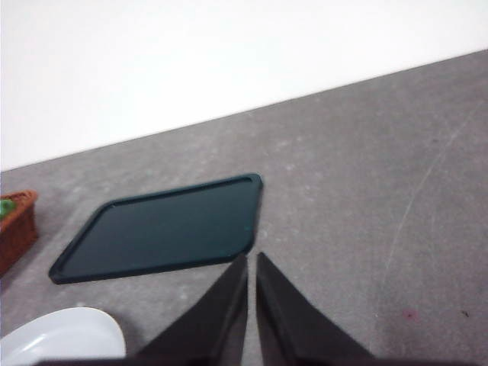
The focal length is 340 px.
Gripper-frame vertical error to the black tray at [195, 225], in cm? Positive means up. -13.4
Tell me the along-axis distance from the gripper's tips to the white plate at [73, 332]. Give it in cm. 15.6
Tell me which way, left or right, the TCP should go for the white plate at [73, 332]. left
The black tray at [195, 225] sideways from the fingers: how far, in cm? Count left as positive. 6.8
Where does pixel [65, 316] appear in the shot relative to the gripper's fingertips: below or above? below
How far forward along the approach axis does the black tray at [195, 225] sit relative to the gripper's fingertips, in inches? 10.9
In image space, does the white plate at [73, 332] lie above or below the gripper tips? below
